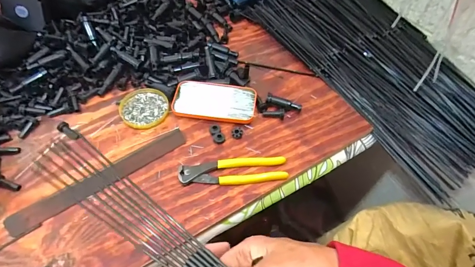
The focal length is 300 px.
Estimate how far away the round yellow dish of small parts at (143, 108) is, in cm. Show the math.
Opposite edges: (118, 108), (169, 108)
Physical size parallel to the image plane ≈ 9.1 cm
Size in pixels = 169 − 118 = 51 px
Depth = focal length × physical size / size in pixels = 300 × 9.1 / 51 = 53.5 cm
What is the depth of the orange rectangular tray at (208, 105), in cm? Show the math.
Opposite edges: (173, 97), (255, 107)
Physical size parallel to the image plane ≈ 14.8 cm
Size in pixels = √((255 − 173)² + (107 − 97)²) = 83 px
Depth = focal length × physical size / size in pixels = 300 × 14.8 / 83 = 53.5 cm
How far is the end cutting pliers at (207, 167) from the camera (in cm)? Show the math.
Opposite edges: (178, 179), (285, 171)
Physical size parallel to the image plane ≈ 16.6 cm
Size in pixels = √((285 − 178)² + (179 − 171)²) = 107 px
Depth = focal length × physical size / size in pixels = 300 × 16.6 / 107 = 46.5 cm
